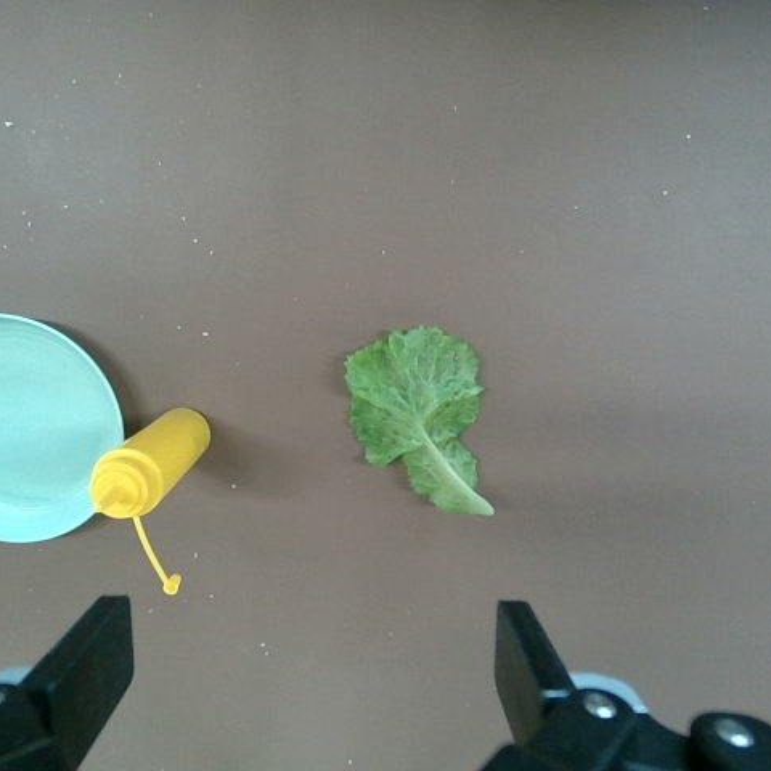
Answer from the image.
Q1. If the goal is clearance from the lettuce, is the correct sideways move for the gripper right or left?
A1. Left.

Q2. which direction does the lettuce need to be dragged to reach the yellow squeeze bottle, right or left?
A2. Left.

